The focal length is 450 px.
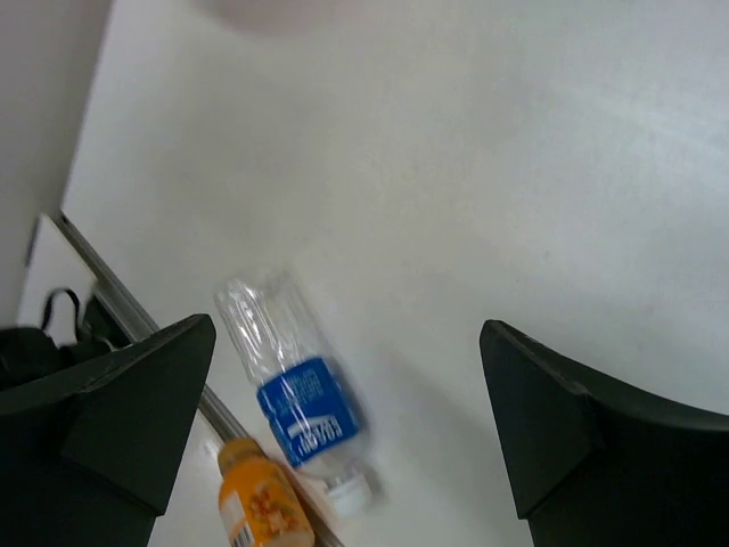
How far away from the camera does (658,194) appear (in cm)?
25.3

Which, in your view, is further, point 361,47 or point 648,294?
point 361,47

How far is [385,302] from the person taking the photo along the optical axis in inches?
14.09

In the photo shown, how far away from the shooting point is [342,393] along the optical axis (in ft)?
1.162

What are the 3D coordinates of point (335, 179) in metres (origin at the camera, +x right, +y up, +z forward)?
(-0.025, 0.087, 0.384)

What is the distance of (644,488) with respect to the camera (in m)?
0.064

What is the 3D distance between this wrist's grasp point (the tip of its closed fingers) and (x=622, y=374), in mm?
202

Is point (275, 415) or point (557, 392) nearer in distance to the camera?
point (557, 392)

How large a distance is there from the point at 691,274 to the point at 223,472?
1.320 ft

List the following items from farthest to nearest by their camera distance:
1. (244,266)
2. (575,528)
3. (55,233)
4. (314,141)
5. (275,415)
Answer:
(55,233) > (244,266) > (314,141) > (275,415) > (575,528)

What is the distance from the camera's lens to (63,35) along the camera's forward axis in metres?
0.587

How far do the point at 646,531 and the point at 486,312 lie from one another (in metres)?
0.248

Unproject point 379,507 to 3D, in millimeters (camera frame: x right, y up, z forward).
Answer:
(12, -186, 364)

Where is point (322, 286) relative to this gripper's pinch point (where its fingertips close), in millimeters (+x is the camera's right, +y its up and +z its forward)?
(-31, 11, 244)

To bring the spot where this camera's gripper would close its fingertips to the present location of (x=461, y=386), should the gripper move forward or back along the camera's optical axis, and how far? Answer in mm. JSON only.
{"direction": "forward", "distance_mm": 173}

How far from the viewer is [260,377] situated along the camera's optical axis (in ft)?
1.427

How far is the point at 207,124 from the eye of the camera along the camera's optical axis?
0.480 m

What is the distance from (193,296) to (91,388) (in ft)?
1.435

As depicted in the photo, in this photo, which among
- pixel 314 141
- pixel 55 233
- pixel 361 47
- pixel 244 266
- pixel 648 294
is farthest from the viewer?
pixel 55 233

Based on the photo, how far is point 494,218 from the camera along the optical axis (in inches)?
12.09

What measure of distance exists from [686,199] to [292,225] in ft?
0.978

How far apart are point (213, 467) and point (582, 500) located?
1.549ft

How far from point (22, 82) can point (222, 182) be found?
36.4cm

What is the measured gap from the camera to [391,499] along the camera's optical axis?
357 mm

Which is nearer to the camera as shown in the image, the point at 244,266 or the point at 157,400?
the point at 157,400

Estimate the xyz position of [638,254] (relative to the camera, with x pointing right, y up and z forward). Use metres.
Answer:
(0.160, 0.015, 0.259)

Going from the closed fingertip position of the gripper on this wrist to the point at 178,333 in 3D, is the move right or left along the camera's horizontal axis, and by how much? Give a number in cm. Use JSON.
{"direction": "left", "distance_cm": 4.6}
